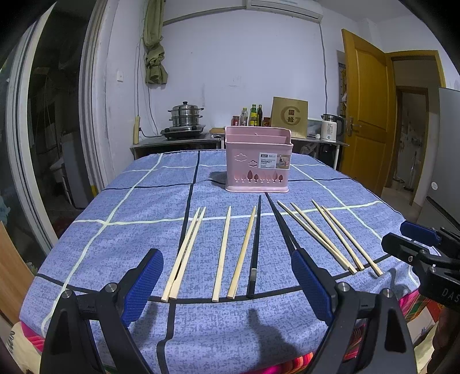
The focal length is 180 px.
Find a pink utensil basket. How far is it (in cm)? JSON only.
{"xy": [257, 159], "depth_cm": 36.2}
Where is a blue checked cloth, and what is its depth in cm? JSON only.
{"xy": [137, 201], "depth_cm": 34.8}
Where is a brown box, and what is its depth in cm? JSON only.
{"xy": [289, 116], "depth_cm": 117.9}
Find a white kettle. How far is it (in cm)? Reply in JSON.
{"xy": [329, 128], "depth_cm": 119.5}
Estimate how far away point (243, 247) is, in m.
0.234
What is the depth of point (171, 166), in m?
0.569
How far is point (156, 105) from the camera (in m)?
1.519
